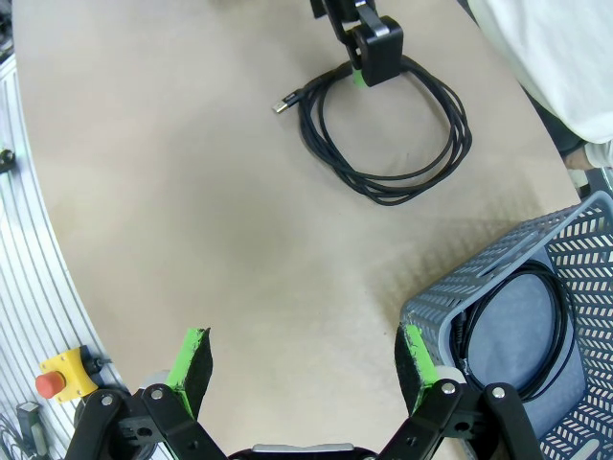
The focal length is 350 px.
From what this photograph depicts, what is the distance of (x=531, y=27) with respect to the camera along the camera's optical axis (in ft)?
0.97

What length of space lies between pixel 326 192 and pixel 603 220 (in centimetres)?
28.6

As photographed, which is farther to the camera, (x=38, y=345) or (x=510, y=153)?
(x=38, y=345)

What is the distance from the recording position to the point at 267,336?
0.34 m

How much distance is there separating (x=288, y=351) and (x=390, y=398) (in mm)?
122

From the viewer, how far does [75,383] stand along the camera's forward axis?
0.41m

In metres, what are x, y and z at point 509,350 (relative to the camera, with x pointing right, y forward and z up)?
(0.235, 0.341, -0.131)

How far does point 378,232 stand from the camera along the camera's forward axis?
34.6cm

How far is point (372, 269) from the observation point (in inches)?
13.54

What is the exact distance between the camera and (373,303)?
342 millimetres

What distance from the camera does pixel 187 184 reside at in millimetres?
341

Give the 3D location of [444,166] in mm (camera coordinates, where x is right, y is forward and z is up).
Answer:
(145, 339, 75)

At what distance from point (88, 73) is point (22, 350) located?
49.3 centimetres

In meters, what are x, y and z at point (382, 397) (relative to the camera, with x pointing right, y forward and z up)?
(0.080, 0.337, -0.170)

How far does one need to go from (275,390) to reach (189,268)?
0.501 feet

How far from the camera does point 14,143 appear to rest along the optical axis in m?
0.47

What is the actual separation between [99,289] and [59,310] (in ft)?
0.77

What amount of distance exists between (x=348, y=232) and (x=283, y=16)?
269mm

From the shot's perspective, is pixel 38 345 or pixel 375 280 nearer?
pixel 375 280

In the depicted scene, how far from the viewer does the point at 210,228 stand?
34.0cm
